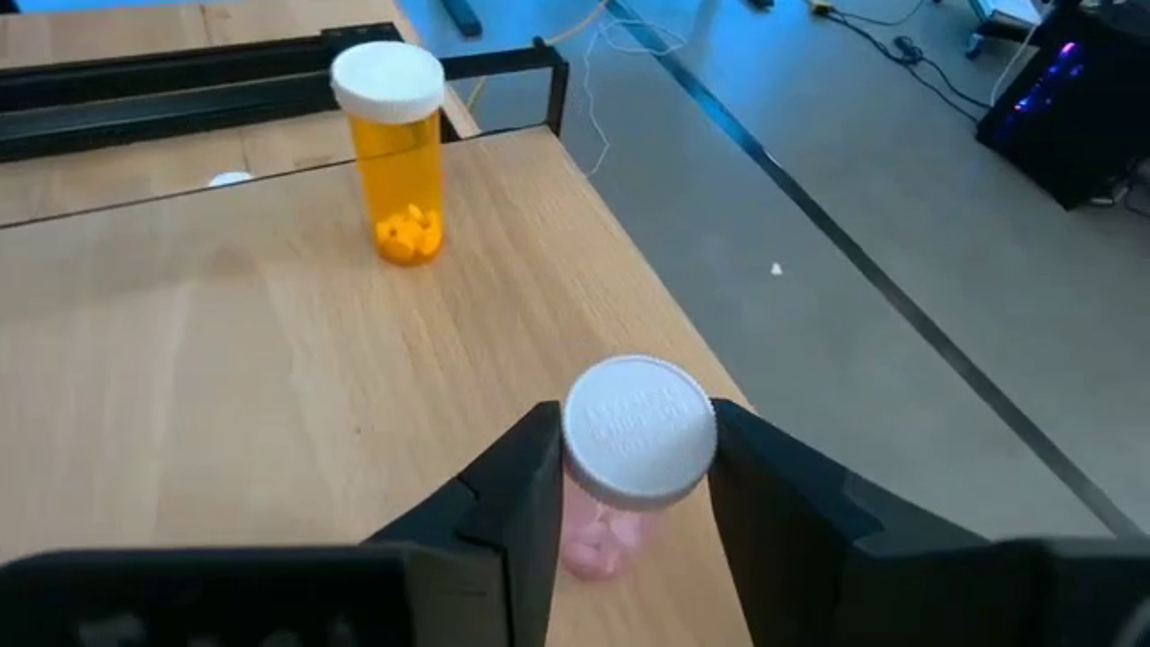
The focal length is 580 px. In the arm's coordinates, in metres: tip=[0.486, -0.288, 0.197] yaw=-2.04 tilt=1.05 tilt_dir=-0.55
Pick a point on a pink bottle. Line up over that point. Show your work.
Pink bottle: pixel (640, 434)
Where the gripper would land: (642, 421)
Error right in the picture ≈ -0.003 m
Error up in the picture ≈ -0.008 m
Picture right, in the arm's axes = (cos(yaw), sin(yaw)) = (cos(-2.04), sin(-2.04)) = (-0.452, -0.892)
Picture up, in the arm's axes = (-sin(yaw), cos(yaw)) = (0.892, -0.452)
Move = error right × picture right + error up × picture up = -0.003 × (-0.452, -0.892) + (-0.008) × (0.892, -0.452) = (-0.006, 0.006) m
New position = tip + move = (0.486, -0.288) + (-0.006, 0.006) = (0.480, -0.282) m
Distance to move = √((-0.006)² + 0.006²) = 0.008 m
Lined up before the move (within 0.02 m)? 0.008 < 0.02, so yes
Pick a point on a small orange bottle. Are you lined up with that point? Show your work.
Small orange bottle: pixel (389, 83)
Where the gripper would land: (642, 421)
Error right in the picture ≈ -0.062 m
Error up in the picture ≈ 0.077 m
Picture right, in the arm's axes = (cos(yaw), sin(yaw)) = (cos(-2.04), sin(-2.04)) = (-0.452, -0.892)
Picture up, in the arm's axes = (-sin(yaw), cos(yaw)) = (0.892, -0.452)
Move = error right × picture right + error up × picture up = -0.062 × (-0.452, -0.892) + 0.077 × (0.892, -0.452) = (0.097, 0.020) m
New position = tip + move = (0.486, -0.288) + (0.097, 0.020) = (0.583, -0.268) m
Distance to move = √(0.097² + 0.020²) = 0.099 m
Lined up (within 0.02 m)? 0.099 ≥ 0.02, so no
